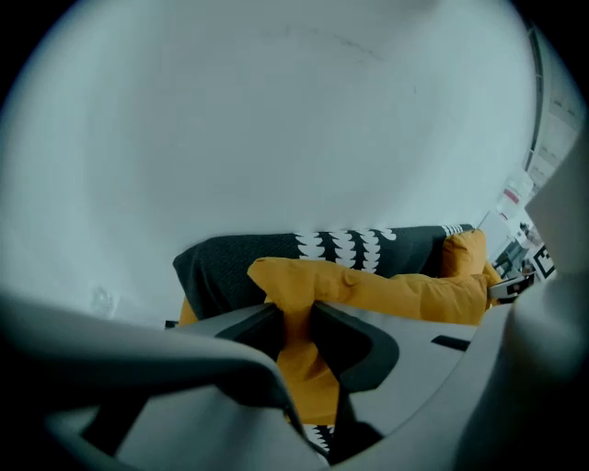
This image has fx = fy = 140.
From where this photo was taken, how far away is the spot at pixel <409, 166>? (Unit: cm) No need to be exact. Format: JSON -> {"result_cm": 19}
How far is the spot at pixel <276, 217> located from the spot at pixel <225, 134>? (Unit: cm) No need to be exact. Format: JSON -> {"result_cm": 13}
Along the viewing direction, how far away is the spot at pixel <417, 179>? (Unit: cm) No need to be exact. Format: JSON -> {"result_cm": 22}
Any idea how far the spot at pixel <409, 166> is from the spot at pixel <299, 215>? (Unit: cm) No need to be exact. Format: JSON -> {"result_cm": 22}
